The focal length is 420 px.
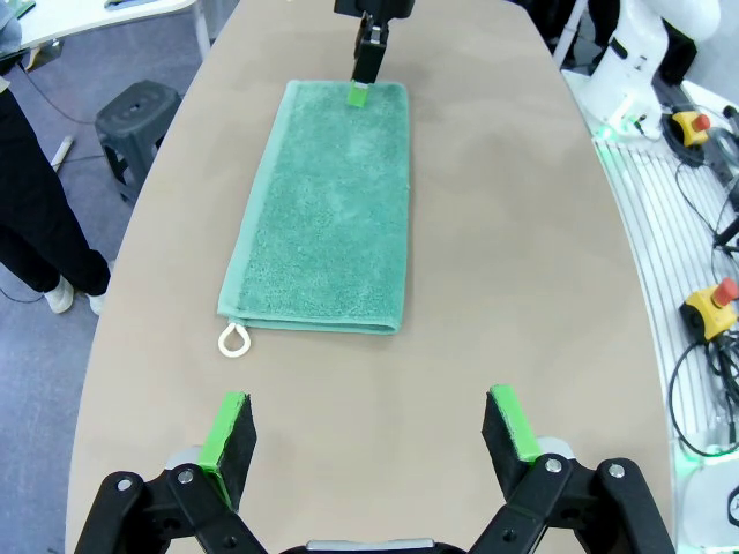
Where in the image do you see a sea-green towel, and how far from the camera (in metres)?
(330, 207), 0.441 metres

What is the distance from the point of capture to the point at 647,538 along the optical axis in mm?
62

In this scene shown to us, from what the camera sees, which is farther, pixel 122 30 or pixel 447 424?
pixel 122 30

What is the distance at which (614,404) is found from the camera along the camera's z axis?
0.357m

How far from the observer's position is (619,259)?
1.432 feet

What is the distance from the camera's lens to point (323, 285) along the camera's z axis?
1.302ft

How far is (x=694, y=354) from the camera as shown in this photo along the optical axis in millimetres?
535

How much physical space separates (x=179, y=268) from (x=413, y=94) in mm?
385

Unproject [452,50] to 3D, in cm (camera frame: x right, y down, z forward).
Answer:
(14.0, -38.7, 60.7)

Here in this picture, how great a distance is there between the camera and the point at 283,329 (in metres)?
0.379

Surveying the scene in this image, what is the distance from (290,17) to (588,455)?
78.8 centimetres

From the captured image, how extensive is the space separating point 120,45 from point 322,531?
3.006 meters

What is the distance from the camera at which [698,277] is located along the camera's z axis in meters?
0.607

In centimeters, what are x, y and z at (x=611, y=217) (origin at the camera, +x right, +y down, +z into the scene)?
(31.0, -8.5, 46.5)

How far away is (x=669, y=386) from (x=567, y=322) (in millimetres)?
302

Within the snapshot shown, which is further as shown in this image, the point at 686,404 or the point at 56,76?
the point at 56,76

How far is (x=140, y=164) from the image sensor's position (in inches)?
48.34

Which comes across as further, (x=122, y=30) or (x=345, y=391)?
(x=122, y=30)
